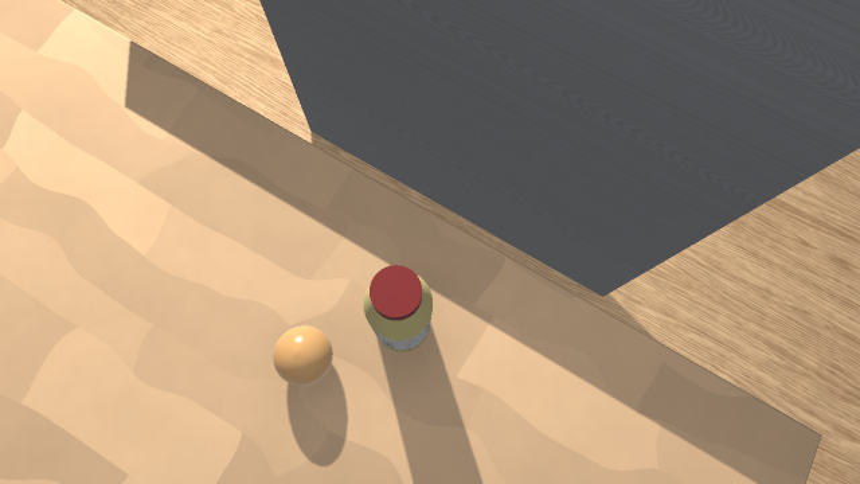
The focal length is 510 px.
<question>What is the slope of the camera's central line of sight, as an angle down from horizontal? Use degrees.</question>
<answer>72</answer>
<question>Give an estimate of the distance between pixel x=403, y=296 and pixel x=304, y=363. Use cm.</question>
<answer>11</answer>
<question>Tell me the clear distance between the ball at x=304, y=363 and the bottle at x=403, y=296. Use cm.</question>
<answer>3</answer>
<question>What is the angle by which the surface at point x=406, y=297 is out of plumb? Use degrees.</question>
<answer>90</answer>
